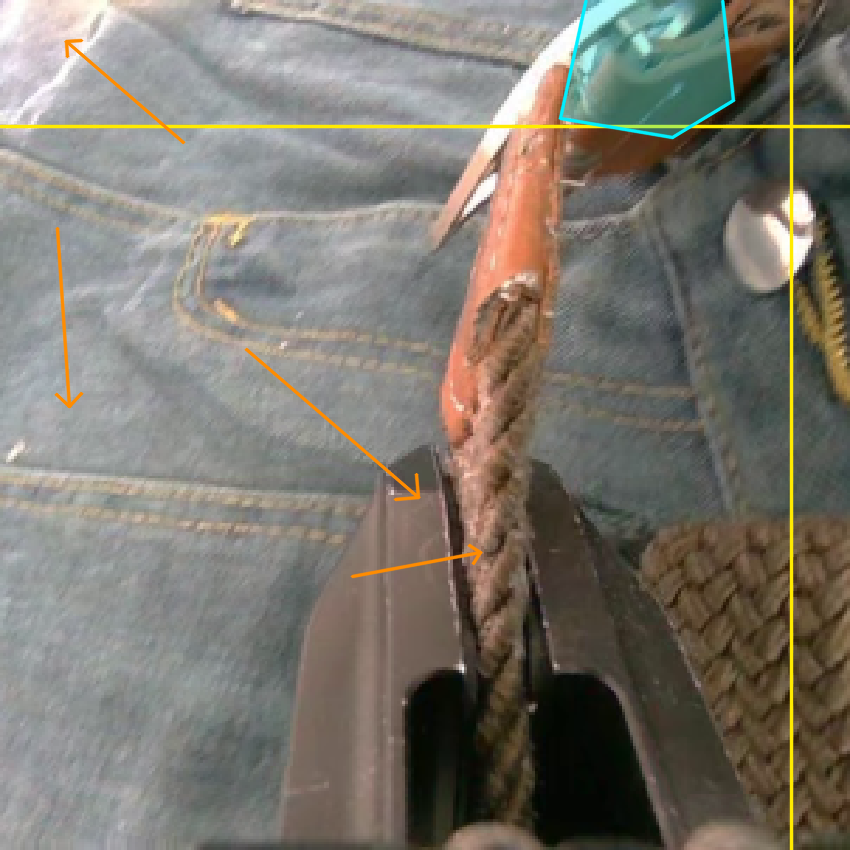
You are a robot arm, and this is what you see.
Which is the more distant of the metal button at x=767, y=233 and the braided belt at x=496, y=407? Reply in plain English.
Of the metal button at x=767, y=233 and the braided belt at x=496, y=407, the camera is farther from the metal button.

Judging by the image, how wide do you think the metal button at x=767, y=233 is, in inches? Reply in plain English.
The metal button at x=767, y=233 has a width of 0.5 inches.

